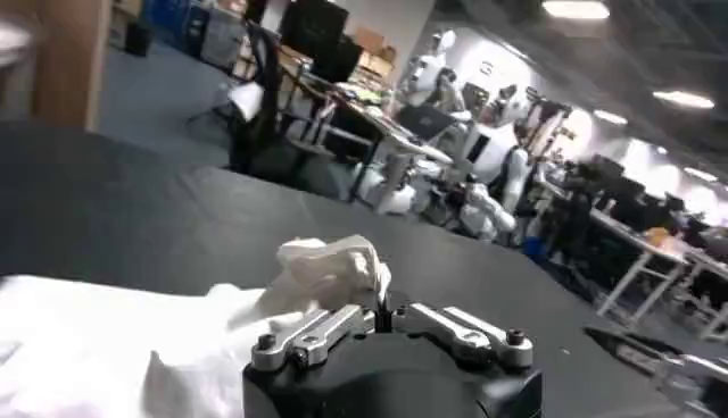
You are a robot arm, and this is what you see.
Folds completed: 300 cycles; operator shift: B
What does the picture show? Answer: A robot gripper holds up part of a white cloth on a black table, with a cluttered workspace of desks, chairs and white robots behind it.
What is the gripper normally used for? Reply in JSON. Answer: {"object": "gripper", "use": "grasping and holding objects"}
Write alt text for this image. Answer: A gripper pinches a crumpled white cloth on a dark tabletop in a busy robotics workspace.
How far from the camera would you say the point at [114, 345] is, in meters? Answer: Around 0.26 meters
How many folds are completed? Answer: 300 fold cycles have been completed.
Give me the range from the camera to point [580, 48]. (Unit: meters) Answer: Around 5.65 meters
